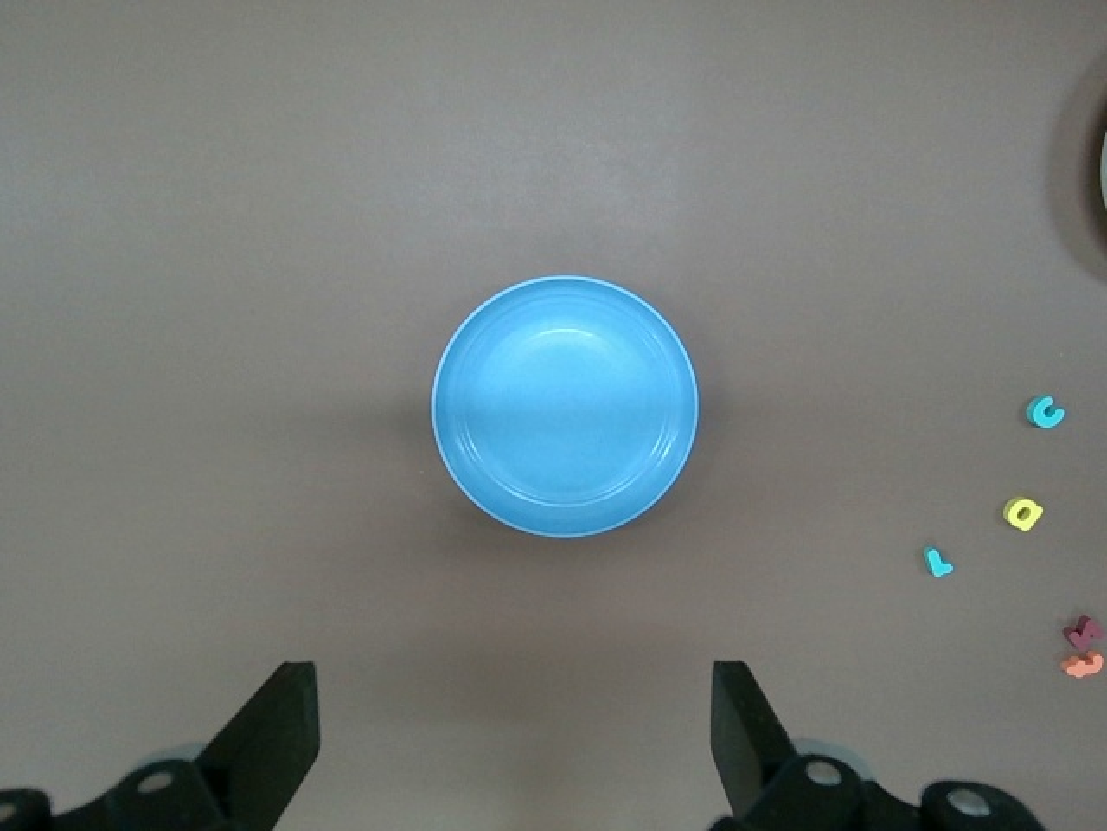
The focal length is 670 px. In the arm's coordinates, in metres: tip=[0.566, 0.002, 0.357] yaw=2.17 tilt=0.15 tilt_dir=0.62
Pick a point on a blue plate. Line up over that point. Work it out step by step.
Blue plate: at (566, 407)
Going straight down, the gripper lands at: (543, 393)
Error right in the image ≈ 0.017 m
Error up in the image ≈ -0.012 m
Image right, in the arm's axes = (cos(yaw), sin(yaw)) = (cos(2.17), sin(2.17)) = (-0.564, 0.826)
Image up, in the arm's axes = (-sin(yaw), cos(yaw)) = (-0.826, -0.564)
Move = error right × image right + error up × image up = 0.017 × (-0.564, 0.826) + (-0.012) × (-0.826, -0.564) = (0.000, 0.021) m
New position = tip + move = (0.566, 0.002) + (0.000, 0.021) = (0.566, 0.023) m
Distance to move = √(0.000² + 0.021²) = 0.021 m
Lined up before moving (within 0.02 m)? 0.021 ≥ 0.02, so no
